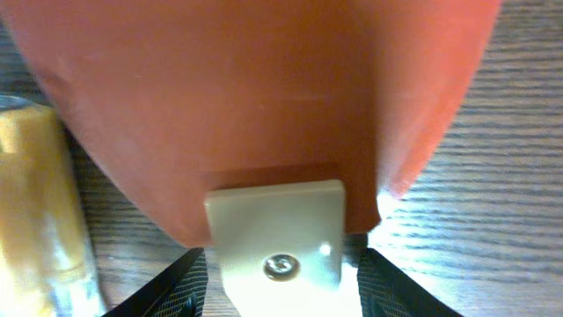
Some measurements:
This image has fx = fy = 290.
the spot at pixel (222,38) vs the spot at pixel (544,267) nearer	spot at pixel (222,38)
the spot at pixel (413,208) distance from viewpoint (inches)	4
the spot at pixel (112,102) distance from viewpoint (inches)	3
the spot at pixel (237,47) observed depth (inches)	3
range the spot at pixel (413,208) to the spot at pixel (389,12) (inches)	2
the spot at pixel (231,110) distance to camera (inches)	3
